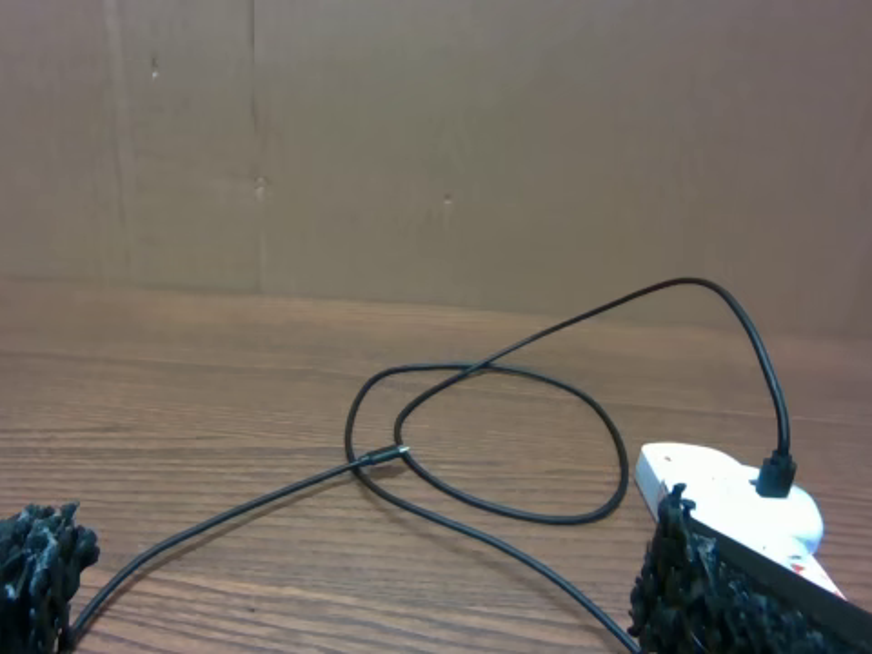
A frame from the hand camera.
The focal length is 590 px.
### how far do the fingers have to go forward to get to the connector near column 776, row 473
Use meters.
0.158m.

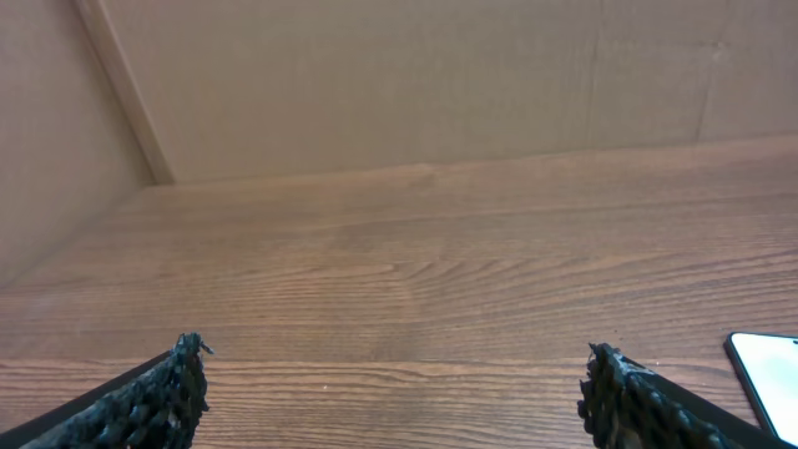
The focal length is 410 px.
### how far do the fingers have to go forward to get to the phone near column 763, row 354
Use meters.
0.127m.

